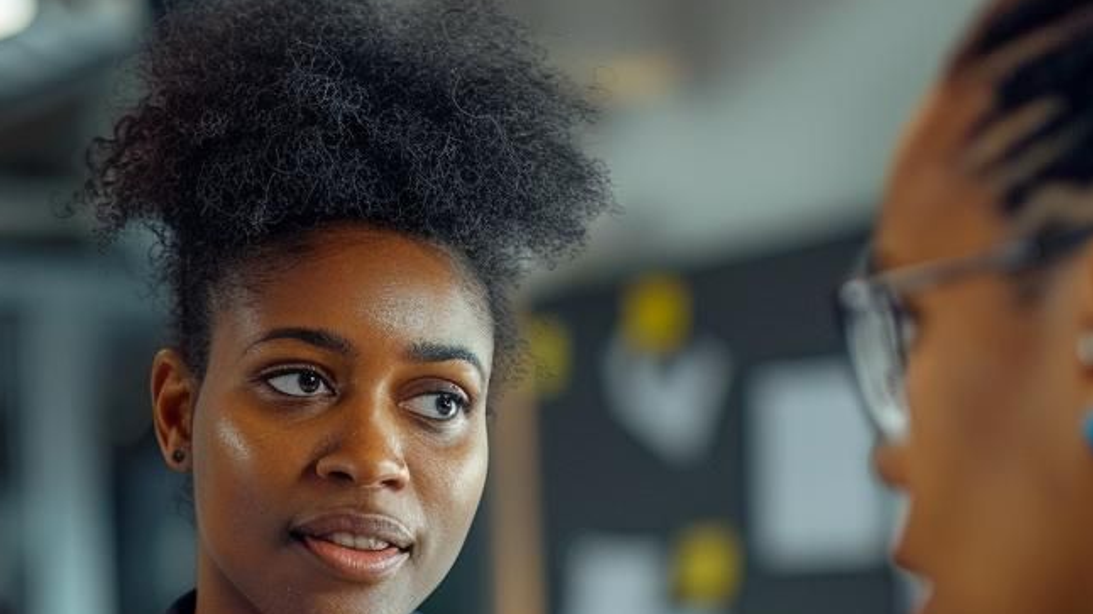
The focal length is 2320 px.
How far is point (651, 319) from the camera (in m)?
5.109
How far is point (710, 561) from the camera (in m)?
4.953
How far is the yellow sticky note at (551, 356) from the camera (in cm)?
538.7
